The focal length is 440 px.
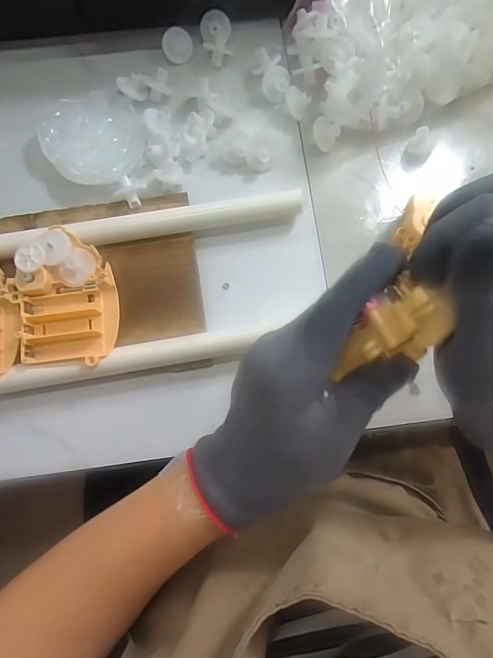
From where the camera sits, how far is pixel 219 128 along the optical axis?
393mm

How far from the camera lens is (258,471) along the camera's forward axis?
219mm

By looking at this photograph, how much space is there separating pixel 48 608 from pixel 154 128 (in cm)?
35.0

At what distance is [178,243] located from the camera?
1.210 ft

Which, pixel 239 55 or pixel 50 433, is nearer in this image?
pixel 50 433

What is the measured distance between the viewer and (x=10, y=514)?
1.056 metres

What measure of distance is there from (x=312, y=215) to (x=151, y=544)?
0.277m

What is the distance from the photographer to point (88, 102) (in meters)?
0.389

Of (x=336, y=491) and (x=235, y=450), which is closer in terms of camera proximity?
(x=235, y=450)

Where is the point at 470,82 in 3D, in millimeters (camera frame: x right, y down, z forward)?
(187, -206, 372)

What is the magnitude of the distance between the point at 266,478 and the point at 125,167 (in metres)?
0.290

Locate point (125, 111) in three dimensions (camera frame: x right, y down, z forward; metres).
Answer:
(-0.105, -0.190, 0.388)

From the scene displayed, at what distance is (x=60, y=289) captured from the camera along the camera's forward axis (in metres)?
0.334

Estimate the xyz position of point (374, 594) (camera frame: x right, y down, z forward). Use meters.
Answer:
(0.053, 0.109, 0.183)

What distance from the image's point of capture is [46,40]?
16.43 inches

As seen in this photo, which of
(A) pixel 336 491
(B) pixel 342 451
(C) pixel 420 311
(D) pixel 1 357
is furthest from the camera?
(A) pixel 336 491

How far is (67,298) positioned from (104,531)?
170 millimetres

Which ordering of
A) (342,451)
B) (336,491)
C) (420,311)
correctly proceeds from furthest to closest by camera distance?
(336,491)
(342,451)
(420,311)

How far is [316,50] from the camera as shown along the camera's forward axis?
377mm

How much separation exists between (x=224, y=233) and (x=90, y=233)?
108mm

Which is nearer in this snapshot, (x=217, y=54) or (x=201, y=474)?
(x=201, y=474)

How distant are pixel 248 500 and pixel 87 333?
0.180m

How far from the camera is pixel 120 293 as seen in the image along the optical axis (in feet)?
1.144
